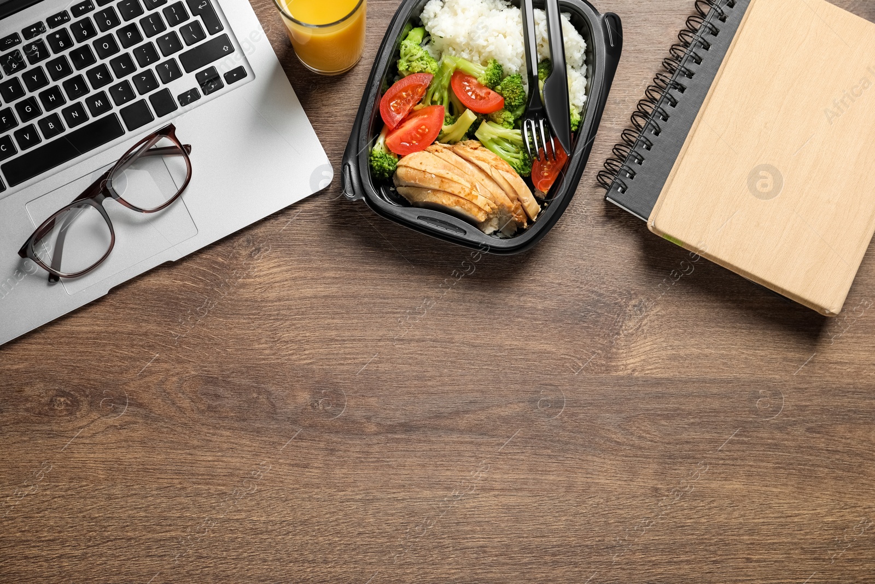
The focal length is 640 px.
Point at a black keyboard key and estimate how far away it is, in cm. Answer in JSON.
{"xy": [205, 53], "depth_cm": 44.9}
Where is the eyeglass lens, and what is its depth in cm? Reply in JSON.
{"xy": [74, 240], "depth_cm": 46.0}
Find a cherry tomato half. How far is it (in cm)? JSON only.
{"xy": [416, 131], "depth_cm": 44.9}
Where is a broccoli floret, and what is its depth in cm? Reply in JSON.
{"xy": [479, 71], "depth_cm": 45.3}
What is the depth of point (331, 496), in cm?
48.0
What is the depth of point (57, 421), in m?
0.476
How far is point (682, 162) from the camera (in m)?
0.464
